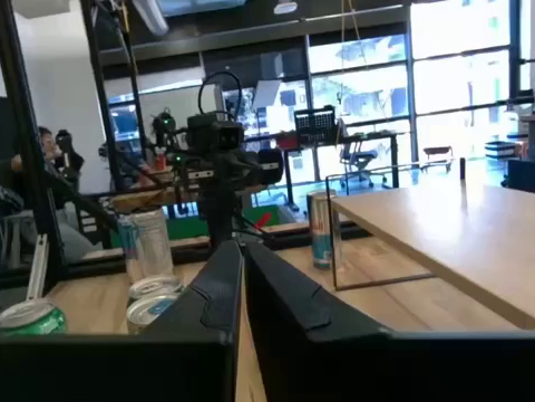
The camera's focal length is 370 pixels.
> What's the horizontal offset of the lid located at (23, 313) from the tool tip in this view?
I'd say 19.4 cm left.
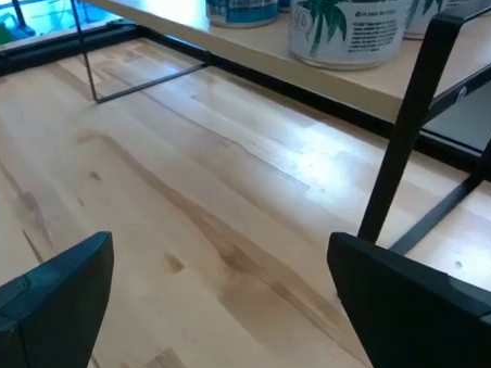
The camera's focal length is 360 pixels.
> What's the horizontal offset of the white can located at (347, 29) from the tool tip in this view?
I'd say 5.7 cm right.
